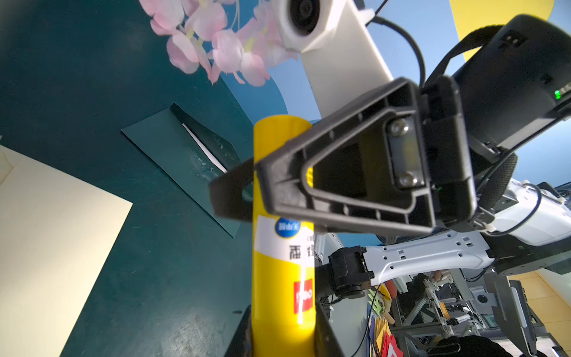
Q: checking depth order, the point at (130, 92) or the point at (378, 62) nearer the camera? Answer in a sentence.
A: It's the point at (378, 62).
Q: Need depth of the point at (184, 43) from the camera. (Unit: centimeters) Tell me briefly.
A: Maybe 13.2 centimeters.
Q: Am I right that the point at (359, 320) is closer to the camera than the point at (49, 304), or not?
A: no
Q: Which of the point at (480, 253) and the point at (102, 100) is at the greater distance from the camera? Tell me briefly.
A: Probably the point at (480, 253).
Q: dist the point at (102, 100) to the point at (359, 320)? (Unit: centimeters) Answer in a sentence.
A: The distance is about 75.9 centimeters.
